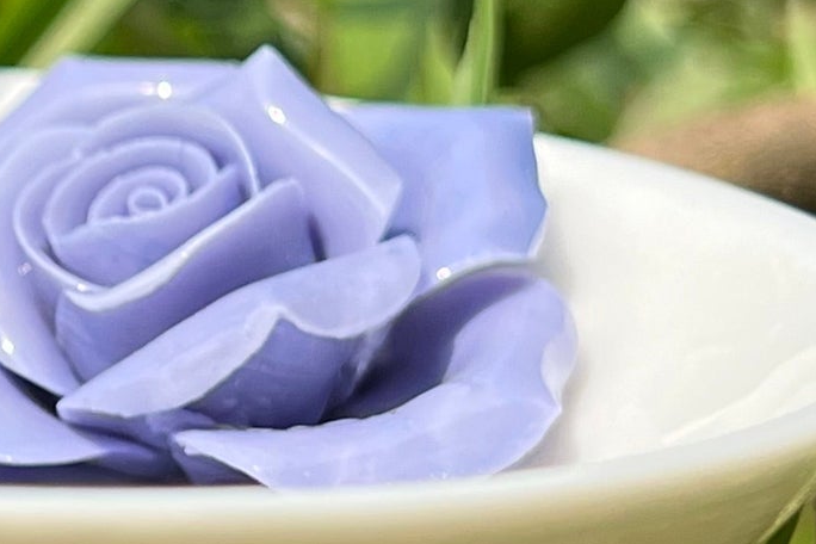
depth of the rose petal near <424, 399>: 20 cm
